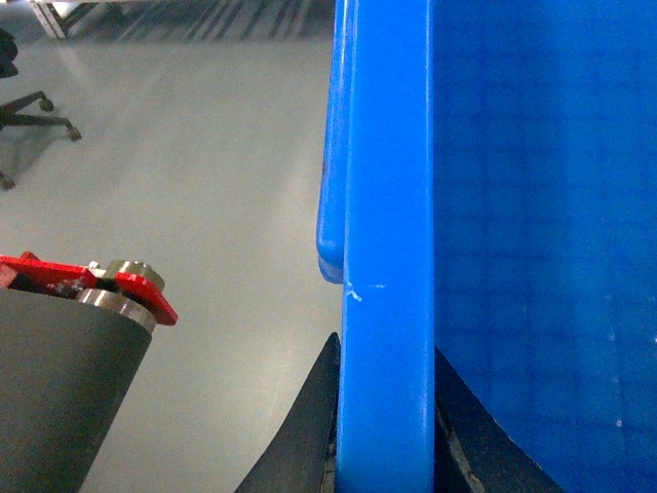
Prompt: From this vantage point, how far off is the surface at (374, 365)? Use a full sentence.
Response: The surface at (374, 365) has a depth from the camera of 0.066 m.

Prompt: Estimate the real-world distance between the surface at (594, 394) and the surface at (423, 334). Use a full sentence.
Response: The actual distance between the surface at (594, 394) and the surface at (423, 334) is close to 0.182 m.

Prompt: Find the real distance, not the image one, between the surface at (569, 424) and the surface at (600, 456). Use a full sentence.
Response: Measured point to point, the surface at (569, 424) and the surface at (600, 456) are 0.018 m apart.

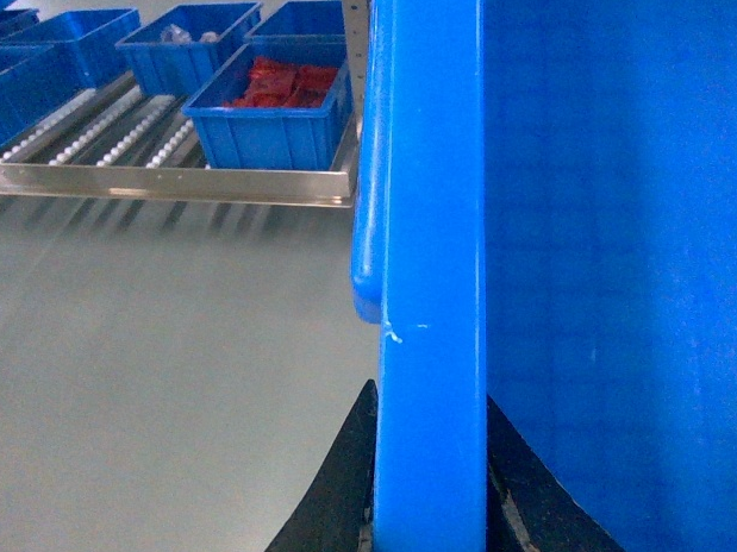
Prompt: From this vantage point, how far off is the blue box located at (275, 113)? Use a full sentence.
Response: The blue box located at (275, 113) has a depth from the camera of 1.131 m.

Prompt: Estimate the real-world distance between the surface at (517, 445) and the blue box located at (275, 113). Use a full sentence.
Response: The actual distance between the surface at (517, 445) and the blue box located at (275, 113) is close to 1.155 m.

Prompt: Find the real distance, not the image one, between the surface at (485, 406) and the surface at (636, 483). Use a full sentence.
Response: Measured point to point, the surface at (485, 406) and the surface at (636, 483) are 0.178 m apart.

